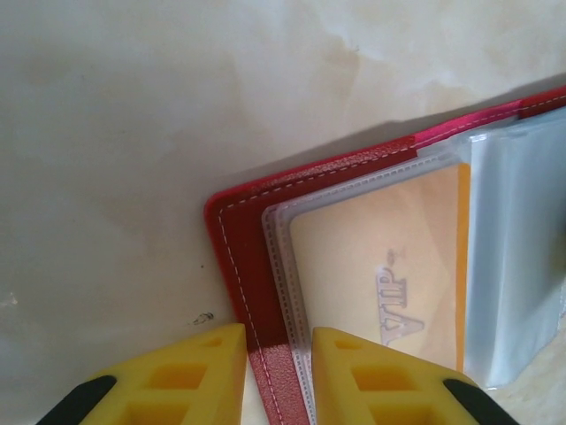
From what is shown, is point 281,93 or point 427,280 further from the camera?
point 427,280

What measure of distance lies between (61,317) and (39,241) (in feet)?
0.061

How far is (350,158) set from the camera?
0.292 feet

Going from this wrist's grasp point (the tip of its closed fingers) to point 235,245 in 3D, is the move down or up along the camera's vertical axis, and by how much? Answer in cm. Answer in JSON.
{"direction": "up", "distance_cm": 2.7}

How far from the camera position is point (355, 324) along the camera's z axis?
0.101 meters

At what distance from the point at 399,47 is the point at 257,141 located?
0.044m

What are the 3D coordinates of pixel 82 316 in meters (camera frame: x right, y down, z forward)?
(-0.045, 0.023, 0.079)

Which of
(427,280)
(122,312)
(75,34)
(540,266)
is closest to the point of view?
(75,34)

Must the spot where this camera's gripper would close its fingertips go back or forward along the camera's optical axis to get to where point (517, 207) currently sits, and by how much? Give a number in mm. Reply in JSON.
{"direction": "forward", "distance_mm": 18}

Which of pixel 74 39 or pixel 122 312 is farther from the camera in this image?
pixel 122 312

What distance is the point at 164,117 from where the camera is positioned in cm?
7.2

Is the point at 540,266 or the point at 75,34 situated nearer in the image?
the point at 75,34

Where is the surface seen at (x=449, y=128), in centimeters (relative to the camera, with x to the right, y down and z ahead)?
(4.9, -2.5, 9.8)

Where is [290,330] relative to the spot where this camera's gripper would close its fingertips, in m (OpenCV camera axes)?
(0.003, -0.003, 0.002)

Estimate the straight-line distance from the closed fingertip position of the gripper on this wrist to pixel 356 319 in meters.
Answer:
0.024

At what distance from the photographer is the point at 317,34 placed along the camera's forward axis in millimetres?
78

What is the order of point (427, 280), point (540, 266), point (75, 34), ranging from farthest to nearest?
point (540, 266)
point (427, 280)
point (75, 34)

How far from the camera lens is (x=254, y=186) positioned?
0.082 meters

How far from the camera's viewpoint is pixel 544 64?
10.8 cm

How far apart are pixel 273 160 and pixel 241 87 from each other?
0.060 ft

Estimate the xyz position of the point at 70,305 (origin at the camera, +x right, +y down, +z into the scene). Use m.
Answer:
(-0.046, 0.020, 0.077)

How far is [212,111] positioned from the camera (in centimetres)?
7.5

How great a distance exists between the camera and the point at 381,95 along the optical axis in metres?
0.090

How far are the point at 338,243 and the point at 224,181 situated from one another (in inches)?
1.32

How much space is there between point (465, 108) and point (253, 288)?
0.080 meters

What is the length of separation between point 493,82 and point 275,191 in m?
0.076

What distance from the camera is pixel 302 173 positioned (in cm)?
8.6
